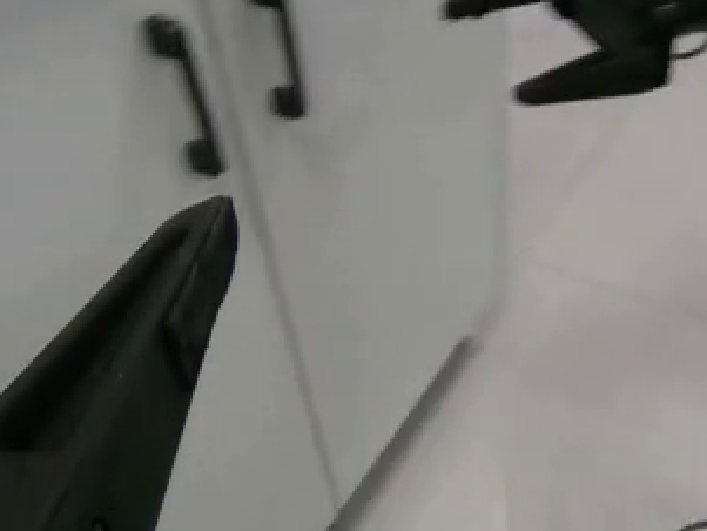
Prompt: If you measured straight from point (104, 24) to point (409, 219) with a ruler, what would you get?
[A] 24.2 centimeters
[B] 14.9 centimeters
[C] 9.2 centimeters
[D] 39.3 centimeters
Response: D

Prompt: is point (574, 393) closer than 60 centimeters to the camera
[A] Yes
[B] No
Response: B

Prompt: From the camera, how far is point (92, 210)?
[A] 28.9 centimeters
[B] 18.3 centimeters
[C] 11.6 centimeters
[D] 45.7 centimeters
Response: D

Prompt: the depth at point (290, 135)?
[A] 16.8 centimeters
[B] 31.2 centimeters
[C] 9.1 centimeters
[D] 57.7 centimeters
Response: D

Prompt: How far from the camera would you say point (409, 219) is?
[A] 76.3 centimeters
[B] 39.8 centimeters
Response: A

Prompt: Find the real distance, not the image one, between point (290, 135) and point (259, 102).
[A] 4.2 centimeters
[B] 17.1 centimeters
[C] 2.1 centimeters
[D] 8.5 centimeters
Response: A

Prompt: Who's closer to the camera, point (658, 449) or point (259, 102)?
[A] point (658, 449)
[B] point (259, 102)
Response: B

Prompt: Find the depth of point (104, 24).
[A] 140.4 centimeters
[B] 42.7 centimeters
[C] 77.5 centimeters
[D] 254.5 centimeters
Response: B

